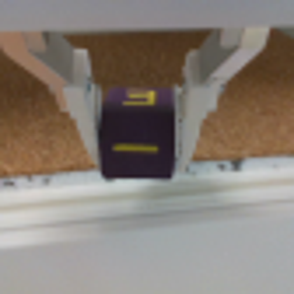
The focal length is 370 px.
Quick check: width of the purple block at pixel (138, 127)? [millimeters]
Approx. 34 millimeters
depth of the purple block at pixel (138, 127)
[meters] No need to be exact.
Approx. 0.17 meters
